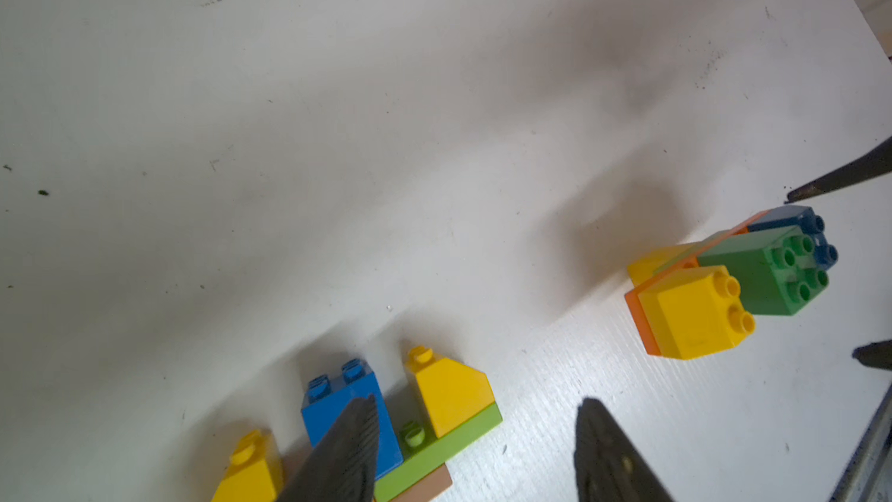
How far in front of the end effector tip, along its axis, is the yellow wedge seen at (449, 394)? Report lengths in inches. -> 2.5
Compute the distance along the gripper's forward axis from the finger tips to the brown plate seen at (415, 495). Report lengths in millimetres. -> 36
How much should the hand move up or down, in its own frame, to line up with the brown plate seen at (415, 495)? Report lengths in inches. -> down 3.8
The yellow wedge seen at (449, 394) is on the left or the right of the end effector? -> left
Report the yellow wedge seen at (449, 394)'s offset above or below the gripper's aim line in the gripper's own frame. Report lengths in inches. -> down 2.8
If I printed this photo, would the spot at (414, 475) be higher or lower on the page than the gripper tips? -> Lower.
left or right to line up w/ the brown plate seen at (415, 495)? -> left
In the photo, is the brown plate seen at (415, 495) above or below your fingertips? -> Below.
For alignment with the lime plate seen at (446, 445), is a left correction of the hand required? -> Yes.
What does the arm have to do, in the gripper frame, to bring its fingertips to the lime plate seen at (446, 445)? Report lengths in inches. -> left 0.5, down 3.4 and forward 1.9
